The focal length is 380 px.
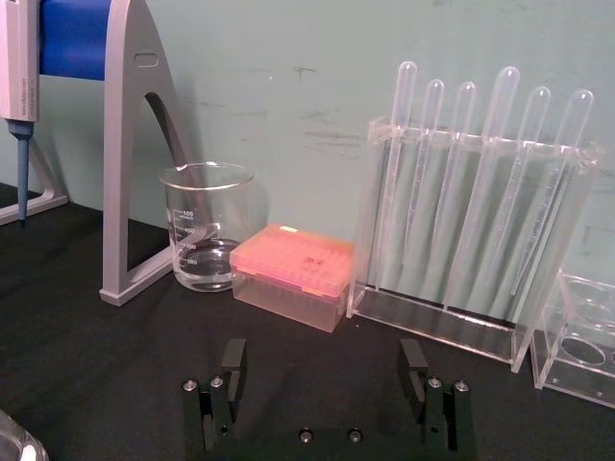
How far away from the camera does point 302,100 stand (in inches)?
14.81

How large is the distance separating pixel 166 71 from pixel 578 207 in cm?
36.5

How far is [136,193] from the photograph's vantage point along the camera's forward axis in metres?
0.526

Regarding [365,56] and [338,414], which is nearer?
[338,414]

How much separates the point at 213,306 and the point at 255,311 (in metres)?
0.042

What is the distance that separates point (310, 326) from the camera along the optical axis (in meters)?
0.355

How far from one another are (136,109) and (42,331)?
0.700 ft

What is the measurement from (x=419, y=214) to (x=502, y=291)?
10.9cm

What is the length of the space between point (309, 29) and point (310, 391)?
1.030 ft

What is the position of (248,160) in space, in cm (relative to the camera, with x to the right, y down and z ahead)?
(-6.4, -7.9, 43.0)

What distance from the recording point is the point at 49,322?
0.340 m

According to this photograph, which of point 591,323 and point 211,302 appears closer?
point 591,323

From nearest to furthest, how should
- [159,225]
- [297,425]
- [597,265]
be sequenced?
[297,425]
[597,265]
[159,225]

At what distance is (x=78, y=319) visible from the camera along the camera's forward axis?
1.136ft

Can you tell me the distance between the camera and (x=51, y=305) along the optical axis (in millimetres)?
361

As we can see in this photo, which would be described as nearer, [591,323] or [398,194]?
[591,323]

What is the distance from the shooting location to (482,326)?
0.361 m

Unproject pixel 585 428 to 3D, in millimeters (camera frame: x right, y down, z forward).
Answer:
(199, 141, 266)

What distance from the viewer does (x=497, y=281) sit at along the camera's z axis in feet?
1.183

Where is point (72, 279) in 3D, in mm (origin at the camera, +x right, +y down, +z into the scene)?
(-249, 53, 403)

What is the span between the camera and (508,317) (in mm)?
367

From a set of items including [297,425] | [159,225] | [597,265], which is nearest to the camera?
[297,425]

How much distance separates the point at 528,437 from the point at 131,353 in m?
0.306
